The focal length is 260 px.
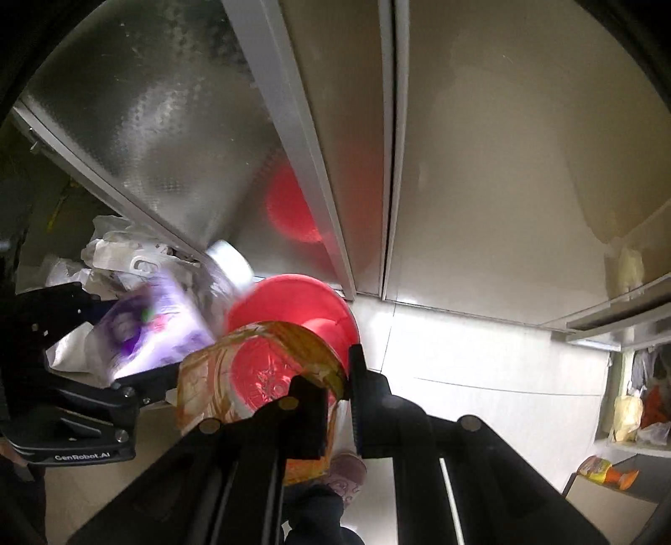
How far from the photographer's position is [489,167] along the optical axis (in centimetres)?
11.3

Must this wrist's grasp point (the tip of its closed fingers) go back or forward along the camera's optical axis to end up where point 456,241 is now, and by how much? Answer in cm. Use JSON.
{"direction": "forward", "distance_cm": 8.0}

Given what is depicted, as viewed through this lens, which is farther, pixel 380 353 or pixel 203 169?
pixel 380 353

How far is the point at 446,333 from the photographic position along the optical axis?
53.8 centimetres

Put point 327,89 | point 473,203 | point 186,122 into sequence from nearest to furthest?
point 327,89 < point 186,122 < point 473,203

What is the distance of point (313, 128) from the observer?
12.2cm

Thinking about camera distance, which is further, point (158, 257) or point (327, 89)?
point (158, 257)

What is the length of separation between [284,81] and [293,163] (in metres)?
0.067

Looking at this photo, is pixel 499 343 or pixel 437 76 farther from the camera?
pixel 499 343

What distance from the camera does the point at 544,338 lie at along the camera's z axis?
1.632 feet

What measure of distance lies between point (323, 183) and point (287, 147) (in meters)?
0.040

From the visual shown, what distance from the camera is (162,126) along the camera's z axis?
0.389 ft

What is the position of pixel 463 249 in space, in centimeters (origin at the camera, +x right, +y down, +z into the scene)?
(11.8, -3.5, 21.8)

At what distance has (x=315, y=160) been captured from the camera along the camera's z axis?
0.489ft

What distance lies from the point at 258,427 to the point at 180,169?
0.209 m

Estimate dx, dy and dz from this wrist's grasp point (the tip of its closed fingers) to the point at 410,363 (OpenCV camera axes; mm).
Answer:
(158, 132, 401)

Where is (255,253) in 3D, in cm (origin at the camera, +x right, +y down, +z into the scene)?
(-12.6, -5.0, 37.6)

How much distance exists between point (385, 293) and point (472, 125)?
0.365m

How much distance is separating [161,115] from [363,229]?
19.4 centimetres

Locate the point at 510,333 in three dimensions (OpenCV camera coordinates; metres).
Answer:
(0.420, 0.114, 0.517)

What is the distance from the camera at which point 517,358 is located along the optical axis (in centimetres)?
49.9

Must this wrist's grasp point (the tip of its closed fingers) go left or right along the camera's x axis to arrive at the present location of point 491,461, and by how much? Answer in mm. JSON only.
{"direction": "right", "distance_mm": 39}

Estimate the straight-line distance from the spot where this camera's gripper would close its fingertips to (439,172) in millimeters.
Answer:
119

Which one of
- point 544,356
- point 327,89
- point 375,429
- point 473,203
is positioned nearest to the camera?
point 375,429

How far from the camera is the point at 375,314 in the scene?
21.79 inches

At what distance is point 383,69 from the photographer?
7.6 centimetres

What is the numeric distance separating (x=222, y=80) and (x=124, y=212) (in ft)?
0.927
